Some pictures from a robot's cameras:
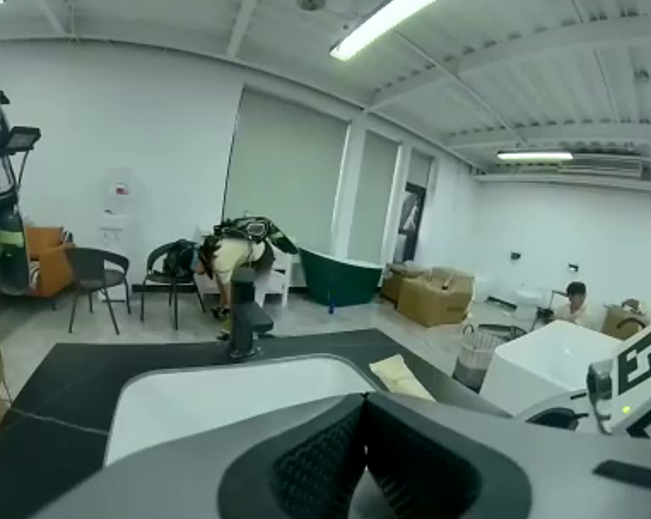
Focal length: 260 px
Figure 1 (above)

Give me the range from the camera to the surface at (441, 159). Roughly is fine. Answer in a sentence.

I'd estimate 4.4 m.

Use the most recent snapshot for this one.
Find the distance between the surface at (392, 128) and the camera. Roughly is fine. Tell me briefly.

About 3.8 m.

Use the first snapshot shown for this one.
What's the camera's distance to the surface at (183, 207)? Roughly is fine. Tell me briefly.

2.7 m.

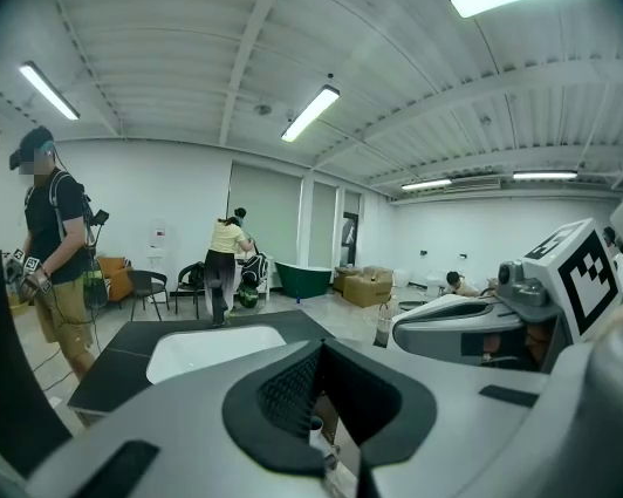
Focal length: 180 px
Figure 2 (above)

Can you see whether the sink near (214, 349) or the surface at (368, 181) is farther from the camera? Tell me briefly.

The surface at (368, 181).

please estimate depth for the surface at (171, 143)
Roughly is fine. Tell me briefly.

About 2.4 m.

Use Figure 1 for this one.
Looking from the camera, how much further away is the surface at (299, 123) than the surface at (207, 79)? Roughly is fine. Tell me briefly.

Close to 0.7 m.

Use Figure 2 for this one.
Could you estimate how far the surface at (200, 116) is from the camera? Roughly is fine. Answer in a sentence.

I'd say 2.1 m.

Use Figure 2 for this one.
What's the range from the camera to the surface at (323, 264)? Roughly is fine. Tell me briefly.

Maybe 4.3 m.

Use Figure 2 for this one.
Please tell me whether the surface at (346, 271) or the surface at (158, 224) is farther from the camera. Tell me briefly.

the surface at (346, 271)

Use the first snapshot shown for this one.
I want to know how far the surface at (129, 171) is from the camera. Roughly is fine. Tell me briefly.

Roughly 2.4 m from the viewpoint.

